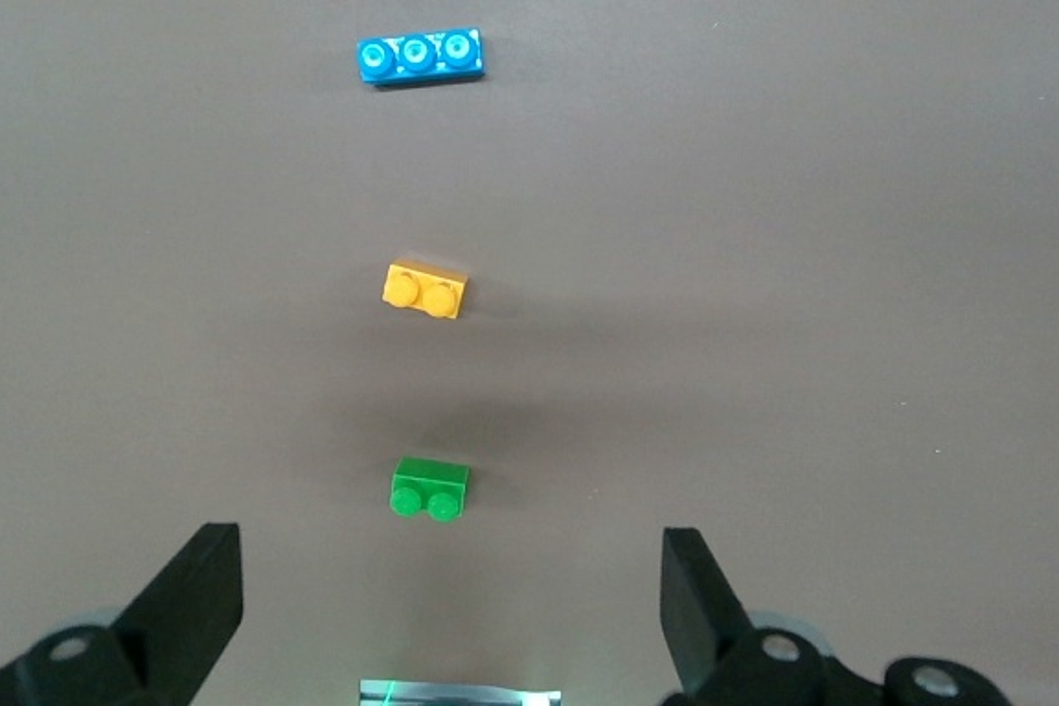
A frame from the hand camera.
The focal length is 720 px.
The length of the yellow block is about 62 mm.
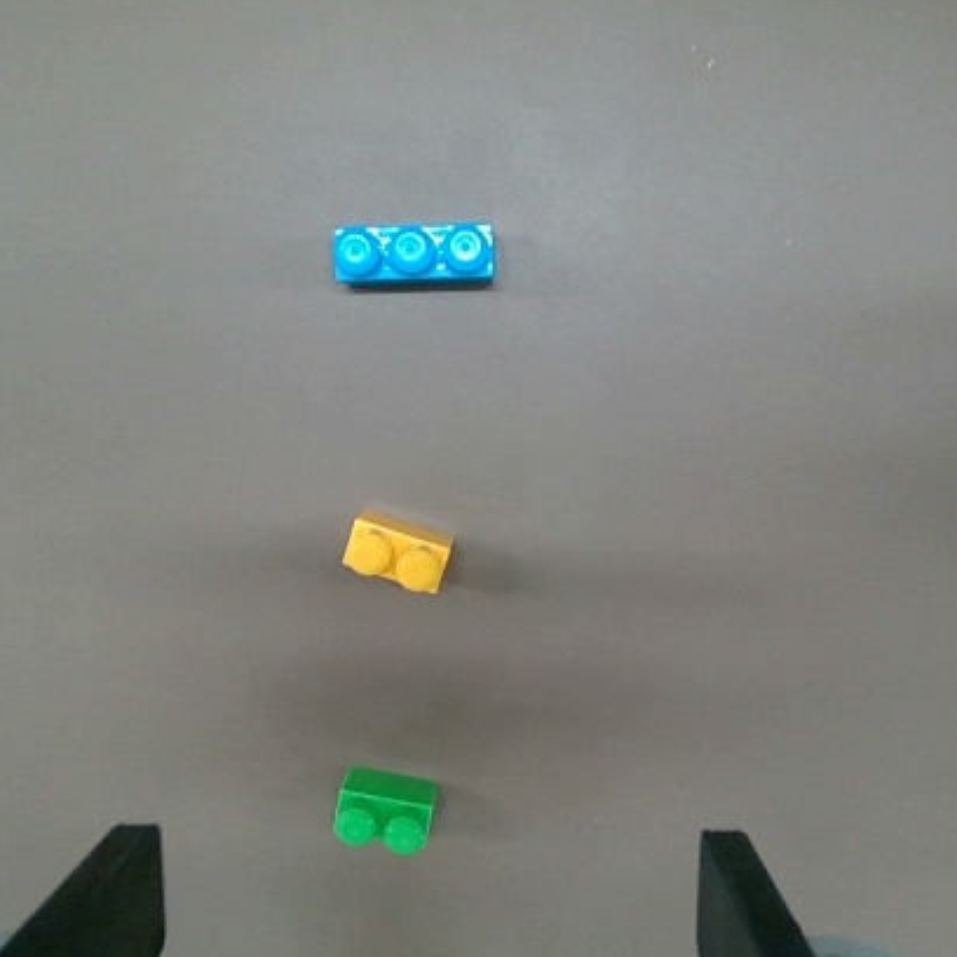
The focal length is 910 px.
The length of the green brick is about 61 mm.
